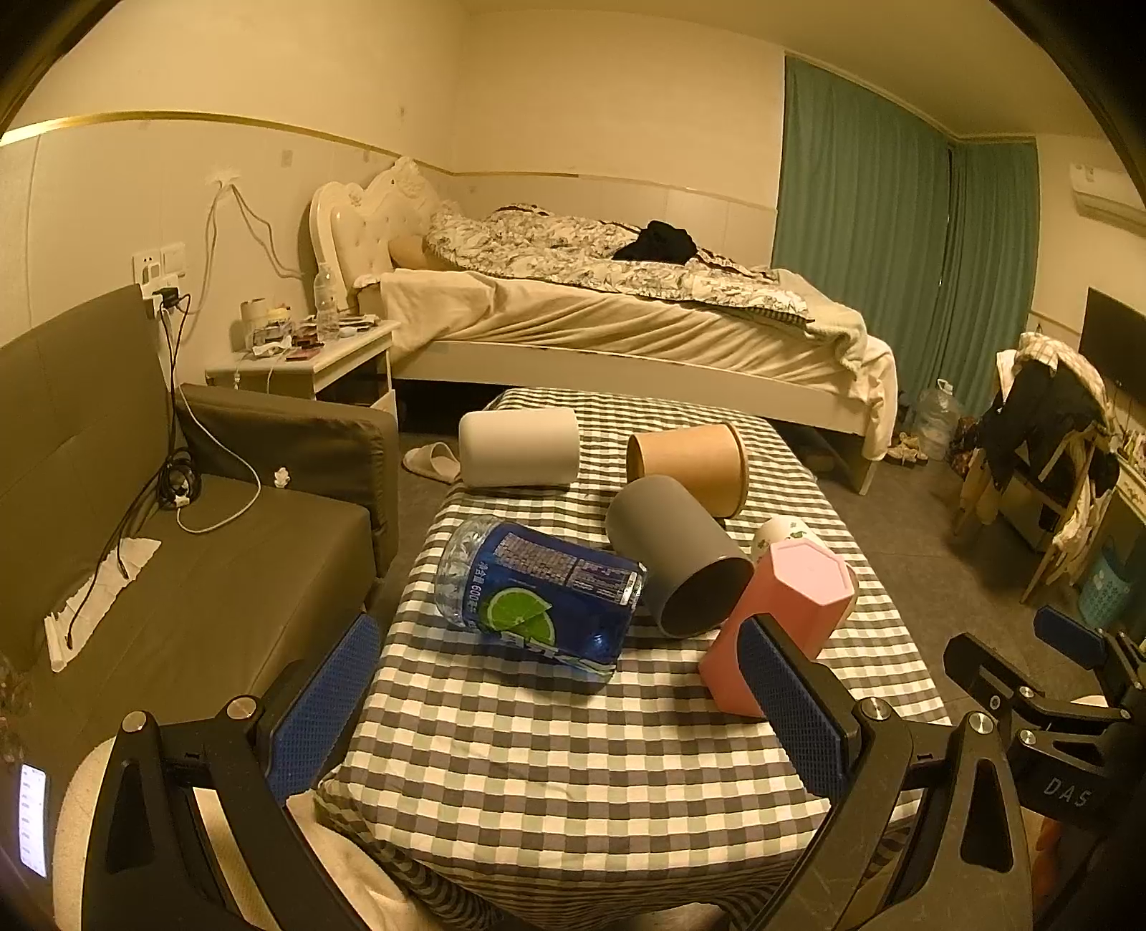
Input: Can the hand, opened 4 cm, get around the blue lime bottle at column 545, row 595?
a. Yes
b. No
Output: b
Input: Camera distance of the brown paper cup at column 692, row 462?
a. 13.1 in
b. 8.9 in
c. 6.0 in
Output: a
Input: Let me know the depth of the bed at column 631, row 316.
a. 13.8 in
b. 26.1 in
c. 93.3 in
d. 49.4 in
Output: d
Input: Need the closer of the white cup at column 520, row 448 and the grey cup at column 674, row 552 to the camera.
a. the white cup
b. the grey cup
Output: b
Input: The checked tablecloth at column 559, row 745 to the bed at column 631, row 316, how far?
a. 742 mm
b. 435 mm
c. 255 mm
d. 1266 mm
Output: d
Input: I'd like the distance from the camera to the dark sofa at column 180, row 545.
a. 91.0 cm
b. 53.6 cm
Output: b
